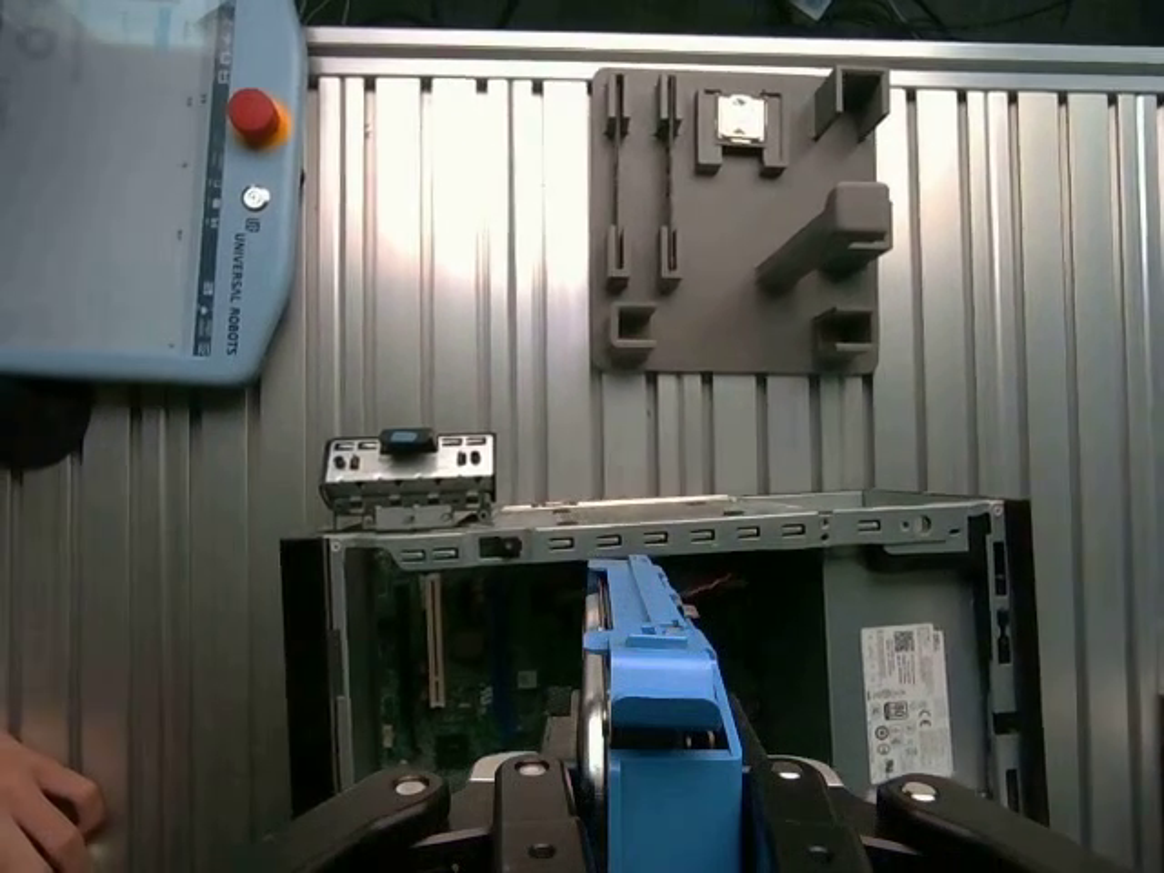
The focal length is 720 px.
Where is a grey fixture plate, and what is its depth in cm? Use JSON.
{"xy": [737, 219], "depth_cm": 51.2}
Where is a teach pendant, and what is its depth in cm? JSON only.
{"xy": [128, 182], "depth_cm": 46.7}
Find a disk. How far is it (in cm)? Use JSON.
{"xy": [655, 712], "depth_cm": 11.4}
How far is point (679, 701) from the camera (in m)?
0.114
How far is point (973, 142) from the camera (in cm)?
53.3
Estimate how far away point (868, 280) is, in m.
0.517
